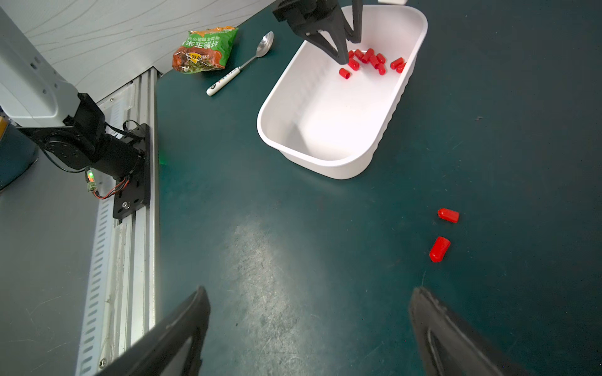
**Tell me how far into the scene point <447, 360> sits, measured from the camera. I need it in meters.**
0.069 m

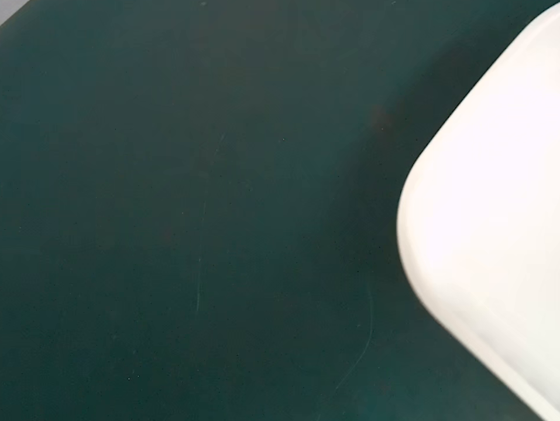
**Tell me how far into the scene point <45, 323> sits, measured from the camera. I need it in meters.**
0.295 m

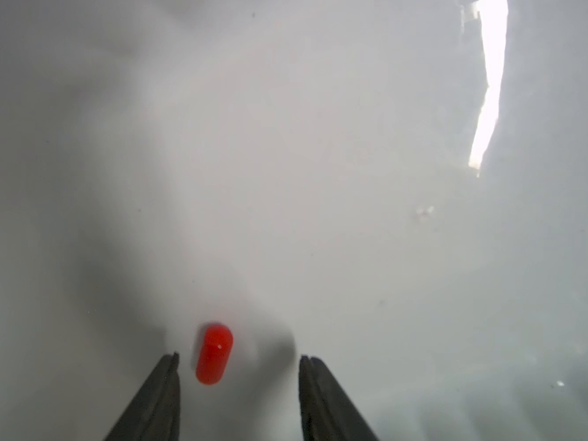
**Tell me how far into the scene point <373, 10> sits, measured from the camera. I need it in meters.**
0.072 m

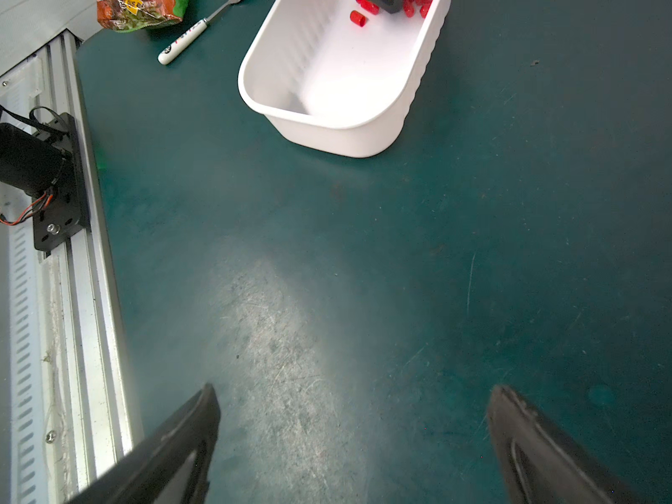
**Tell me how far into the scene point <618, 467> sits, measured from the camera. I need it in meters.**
0.175 m

